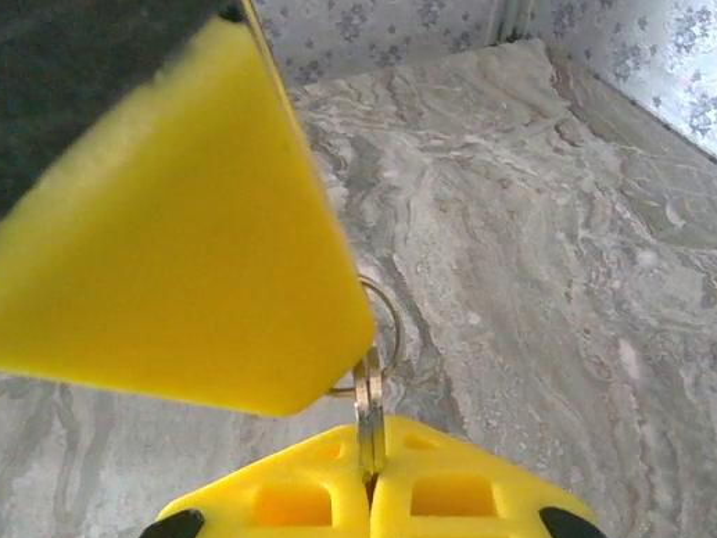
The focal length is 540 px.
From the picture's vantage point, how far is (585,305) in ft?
1.39

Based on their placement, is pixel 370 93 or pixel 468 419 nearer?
pixel 468 419

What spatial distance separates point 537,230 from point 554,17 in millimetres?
385

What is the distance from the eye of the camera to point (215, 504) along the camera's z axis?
2.59 inches

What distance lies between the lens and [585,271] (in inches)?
17.56

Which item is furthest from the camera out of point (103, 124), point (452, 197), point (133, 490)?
point (452, 197)

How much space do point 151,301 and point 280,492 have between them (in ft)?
0.13

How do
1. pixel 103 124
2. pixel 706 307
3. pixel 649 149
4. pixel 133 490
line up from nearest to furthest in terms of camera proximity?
pixel 103 124 → pixel 133 490 → pixel 706 307 → pixel 649 149

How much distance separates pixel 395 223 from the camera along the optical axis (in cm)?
47.5

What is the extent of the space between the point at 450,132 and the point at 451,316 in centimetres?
24.0

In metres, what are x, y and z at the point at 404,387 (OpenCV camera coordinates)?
(0.031, 0.081, 0.373)

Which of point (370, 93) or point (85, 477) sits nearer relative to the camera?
point (85, 477)

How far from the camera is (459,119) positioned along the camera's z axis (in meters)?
0.58

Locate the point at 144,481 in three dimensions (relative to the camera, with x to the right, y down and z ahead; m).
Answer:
(-0.127, 0.127, 0.328)

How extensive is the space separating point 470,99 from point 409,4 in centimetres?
17.7

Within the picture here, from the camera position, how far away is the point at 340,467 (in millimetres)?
74

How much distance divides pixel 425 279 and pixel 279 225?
1.295 feet

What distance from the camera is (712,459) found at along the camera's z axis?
1.132 feet

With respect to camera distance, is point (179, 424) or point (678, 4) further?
point (678, 4)

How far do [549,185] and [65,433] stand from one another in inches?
17.60

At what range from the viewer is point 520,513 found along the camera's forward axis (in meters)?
0.06

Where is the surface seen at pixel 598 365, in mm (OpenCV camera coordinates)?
(172, 69, 388)

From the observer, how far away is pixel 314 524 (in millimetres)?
70
